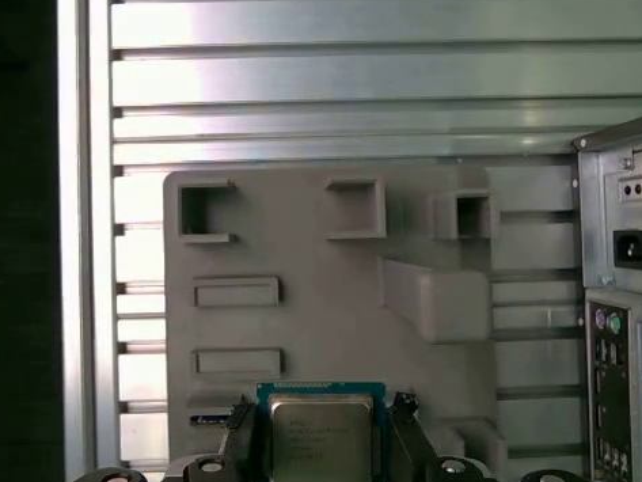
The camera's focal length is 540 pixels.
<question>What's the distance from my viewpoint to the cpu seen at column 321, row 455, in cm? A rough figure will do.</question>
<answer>Roughly 14 centimetres</answer>
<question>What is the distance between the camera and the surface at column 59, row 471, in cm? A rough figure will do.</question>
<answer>Roughly 119 centimetres</answer>
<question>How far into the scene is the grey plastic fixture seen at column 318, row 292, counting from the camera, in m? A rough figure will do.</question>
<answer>Roughly 0.36 metres</answer>
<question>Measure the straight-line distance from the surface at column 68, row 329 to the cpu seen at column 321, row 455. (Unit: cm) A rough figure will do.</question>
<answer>Roughly 27 centimetres</answer>
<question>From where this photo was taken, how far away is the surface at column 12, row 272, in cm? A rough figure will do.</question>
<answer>Roughly 117 centimetres</answer>
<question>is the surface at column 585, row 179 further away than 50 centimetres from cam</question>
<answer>No</answer>
